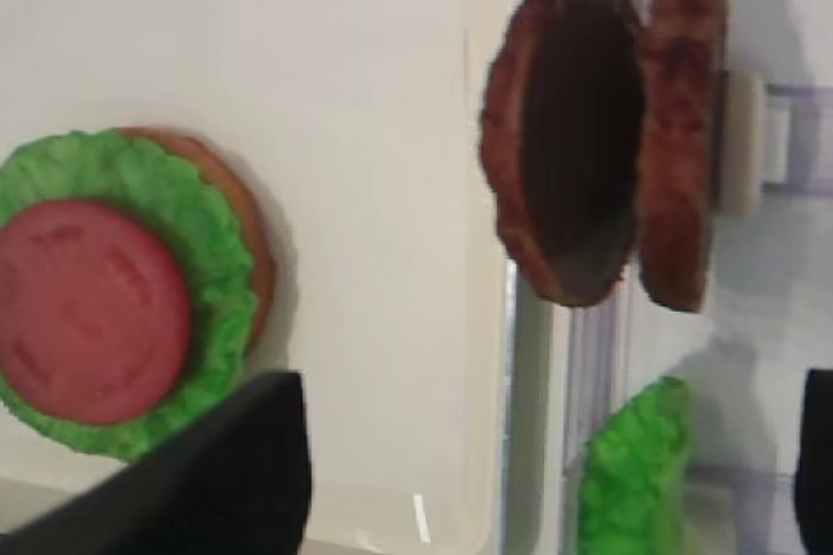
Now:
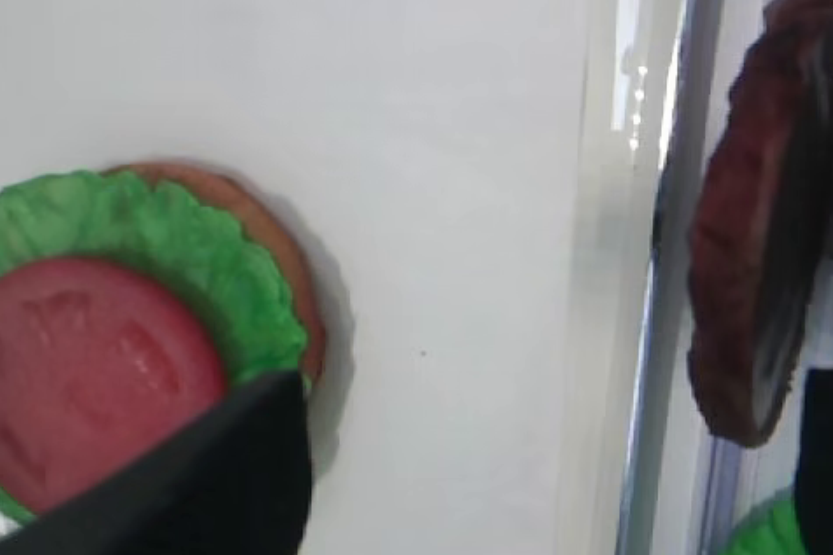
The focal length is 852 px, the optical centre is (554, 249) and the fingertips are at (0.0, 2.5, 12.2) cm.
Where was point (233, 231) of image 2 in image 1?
[193, 176]
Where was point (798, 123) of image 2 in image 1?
[548, 35]
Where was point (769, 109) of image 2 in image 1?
[525, 25]
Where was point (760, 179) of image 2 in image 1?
[515, 71]
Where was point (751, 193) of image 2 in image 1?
[509, 81]
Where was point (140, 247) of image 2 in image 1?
[122, 191]
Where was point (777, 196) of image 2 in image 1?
[529, 82]
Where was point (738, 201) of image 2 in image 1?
[501, 88]
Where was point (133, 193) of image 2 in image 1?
[115, 147]
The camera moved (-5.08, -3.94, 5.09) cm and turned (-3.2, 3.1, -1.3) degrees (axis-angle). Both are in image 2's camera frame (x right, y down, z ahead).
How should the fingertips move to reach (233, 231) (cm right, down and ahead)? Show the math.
Match in image 1: (193, 176)
Lens distortion: small
Without the rotation = (193, 176) rotated by (3.2, -3.1, 1.3) degrees = (137, 116)
Shift in y = 116 - 231 = -115 px
Pixels from centre = 116 - 249 = -133 px
Depth = (focal length × move down - pixels from centre × move ahead) / shift = (852 × (-3.94) - (-133) × 5.09) / (-115) = (-3356.88 - (-676.97)) / (-115) = -2679.91 / (-115) = 23.3 cm
Right of the camera = (x - centre x) × depth / focal length = (233 - 554) × 23.3 / 852 = -8.8 cm
Down from the camera = (y - centre y) × depth / focal length = (231 - 249) × 23.3 / 852 = -0.5 cm
From the fingertips = (right, down, depth) - fingertips = (-8.8, -0.5, 23.3) - (0.0, 2.5, 12.2) = (-8.8, -3.0, 11.1) cm
Would the fingertips close on that exact spot? no
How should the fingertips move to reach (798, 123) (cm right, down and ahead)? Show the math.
Match in image 1: (548, 35)
Lens distortion: small
Without the rotation = (548, 35) rotated by (3.2, -3.1, 1.3) degrees = (507, -17)
Shift in x = 507 - 798 = -291 px
Pixels from centre = 507 - 554 = -47 px
Depth = (focal length × move right - pixels from centre × move ahead) / shift = (852 × (-5.08) - (-47) × 5.09) / (-291) = (-4328.16 - (-239.23)) / (-291) = -4088.93 / (-291) = 14.1 cm
Right of the camera = (x - centre x) × depth / focal length = (798 - 554) × 14.1 / 852 = 4.0 cm
Down from the camera = (y - centre y) × depth / focal length = (123 - 249) × 14.1 / 852 = -2.1 cm
From the fingertips = (right, down, depth) - fingertips = (4.0, -2.1, 14.1) - (0.0, 2.5, 12.2) = (4.0, -4.6, 1.9) cm
Would the fingertips close on that exact spot? no
